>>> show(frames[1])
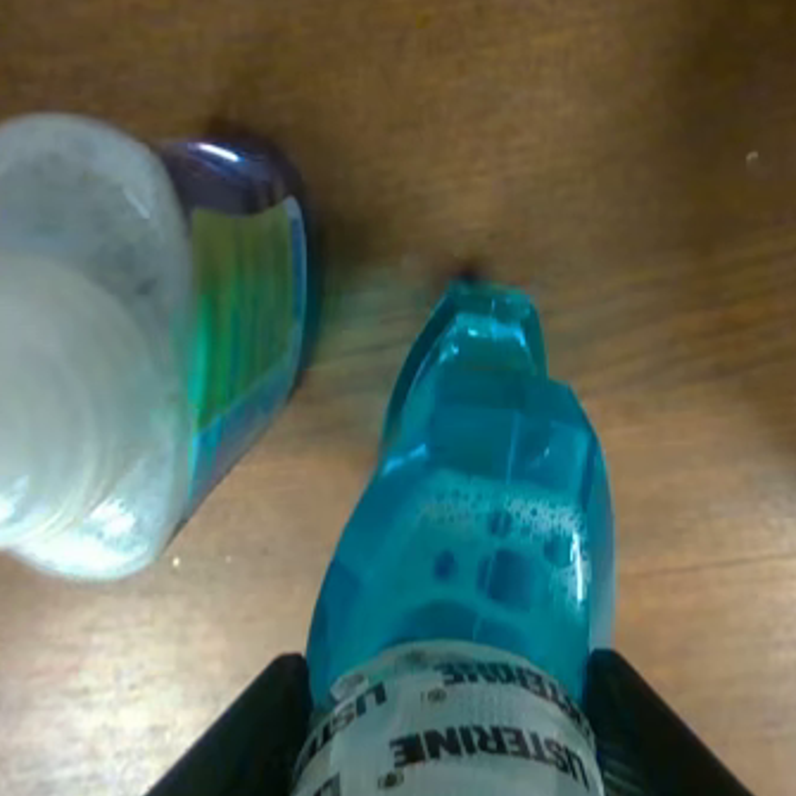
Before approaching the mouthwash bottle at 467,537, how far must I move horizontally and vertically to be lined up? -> Right 0.002m; up 0.016m
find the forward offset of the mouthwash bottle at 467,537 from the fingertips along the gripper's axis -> 0.011m
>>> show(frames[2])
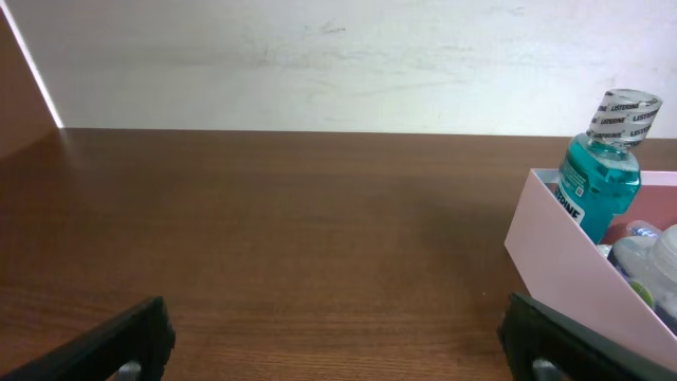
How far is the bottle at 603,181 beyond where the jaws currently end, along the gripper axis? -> 0.146m
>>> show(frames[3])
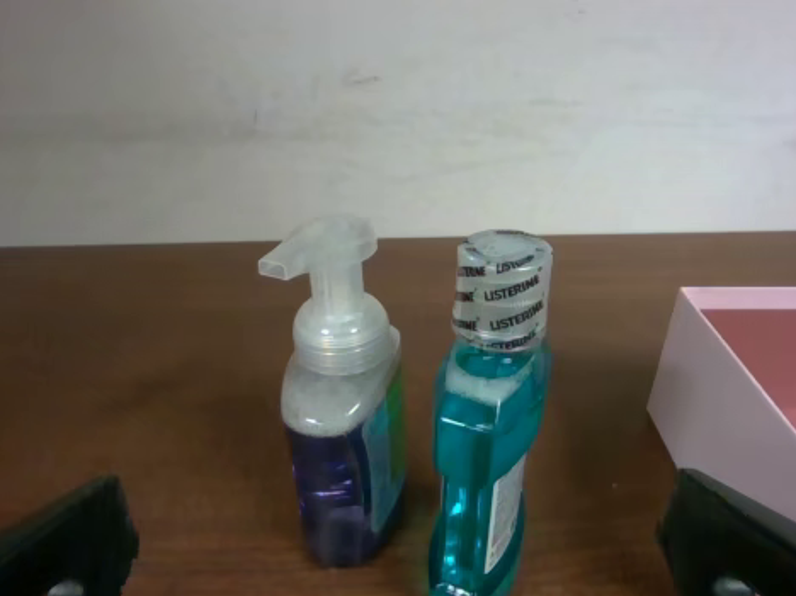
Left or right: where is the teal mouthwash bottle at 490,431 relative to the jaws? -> Right
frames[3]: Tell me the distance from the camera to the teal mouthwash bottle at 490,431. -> 0.178m
